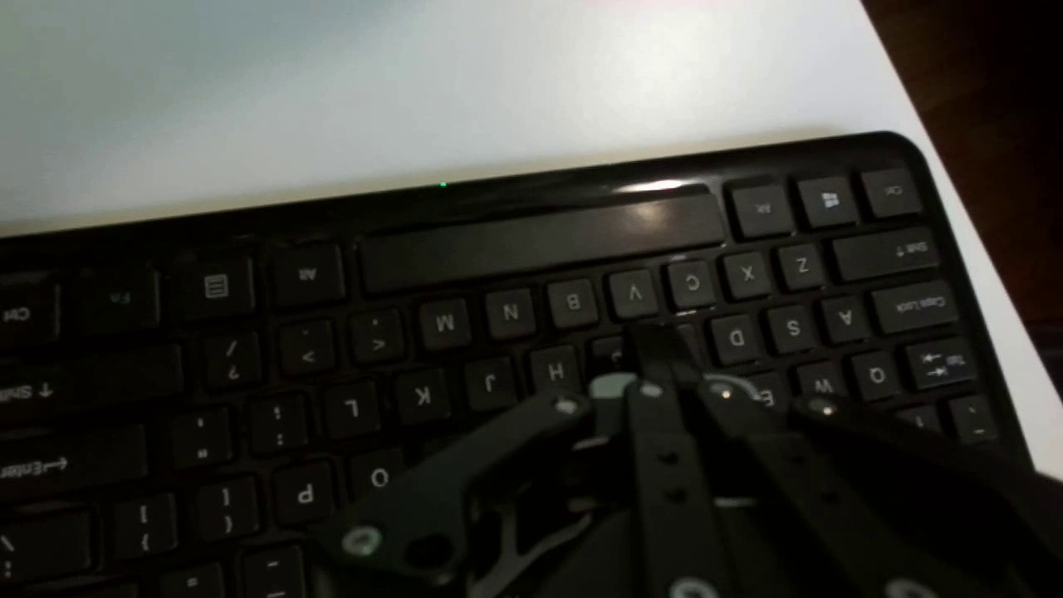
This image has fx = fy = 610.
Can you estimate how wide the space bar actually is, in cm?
1.7 cm.

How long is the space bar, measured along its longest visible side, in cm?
11.2 cm.

